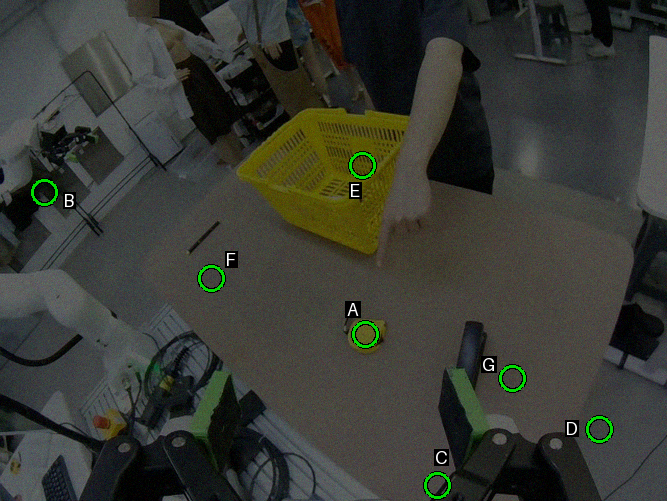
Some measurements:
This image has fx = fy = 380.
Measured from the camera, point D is 104 cm away.
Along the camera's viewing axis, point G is 51 cm out.
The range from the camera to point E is 89 cm.
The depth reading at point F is 93 cm.
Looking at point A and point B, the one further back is point B.
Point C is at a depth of 45 cm.
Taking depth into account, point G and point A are 25 cm apart.
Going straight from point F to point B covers 386 cm.
